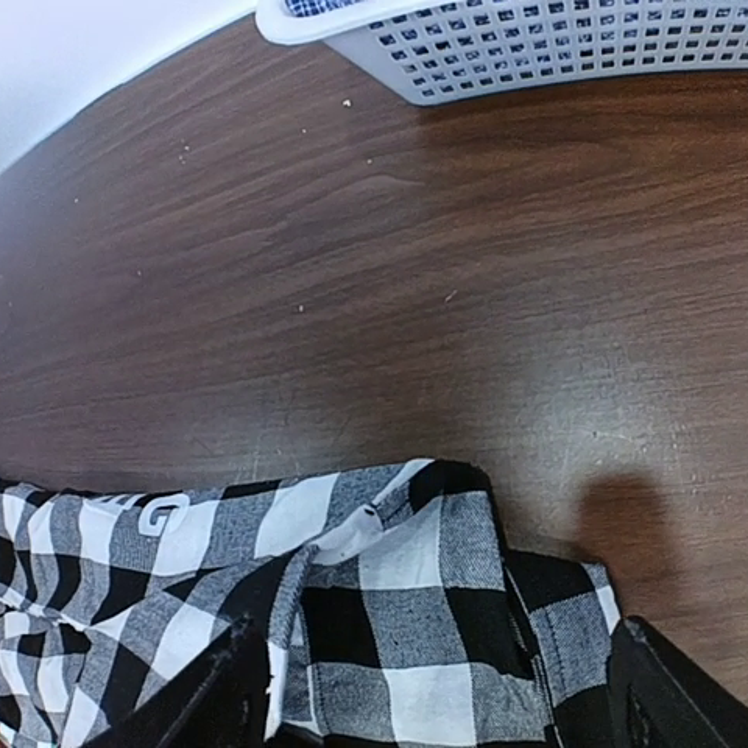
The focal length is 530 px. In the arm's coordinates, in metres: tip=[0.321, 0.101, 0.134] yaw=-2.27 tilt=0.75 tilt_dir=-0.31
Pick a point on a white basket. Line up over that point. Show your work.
White basket: pixel (441, 50)
Where the gripper would land: (528, 584)
Error right in the image: about -0.014 m
Error up in the image: about 0.225 m
Image right, in the arm's axes = (cos(yaw), sin(yaw)) = (cos(-2.27), sin(-2.27)) = (-0.644, -0.765)
Image up, in the arm's axes = (-sin(yaw), cos(yaw)) = (0.765, -0.644)
Move = error right * image right + error up * image up = -0.014 * (-0.644, -0.765) + 0.225 * (0.765, -0.644) = (0.181, -0.134) m
Target = tip + move = (0.321, 0.101) + (0.181, -0.134) = (0.502, -0.033) m
Distance to move = sqrt(0.181^2 + (-0.134)^2) = 0.225 m
Lined up to begin with (within 0.02 m)? 0.225 >= 0.02, so no
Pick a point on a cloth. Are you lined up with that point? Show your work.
Cloth: pixel (413, 631)
Where the gripper would land: (528, 584)
Error right in the image: about -0.049 m
Error up in the image: about -0.021 m
Image right, in the arm's axes = (cos(yaw), sin(yaw)) = (cos(-2.27), sin(-2.27)) = (-0.644, -0.765)
Image up, in the arm's axes = (-sin(yaw), cos(yaw)) = (0.765, -0.644)
Move = error right * image right + error up * image up = -0.049 * (-0.644, -0.765) + (-0.021) * (0.765, -0.644) = (0.015, 0.051) m
Target = tip + move = (0.321, 0.101) + (0.015, 0.051) = (0.336, 0.152) m
Distance to move = sqrt(0.015^2 + 0.051^2) = 0.053 m
Lined up (within 0.02 m)? 0.053 >= 0.02, so no
